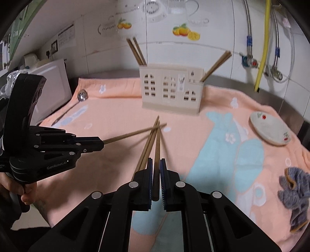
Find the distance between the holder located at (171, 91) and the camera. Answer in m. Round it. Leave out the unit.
0.33
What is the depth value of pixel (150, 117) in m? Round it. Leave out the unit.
0.35
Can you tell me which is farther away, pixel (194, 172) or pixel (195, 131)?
pixel (195, 131)
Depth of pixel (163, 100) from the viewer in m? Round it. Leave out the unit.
0.35
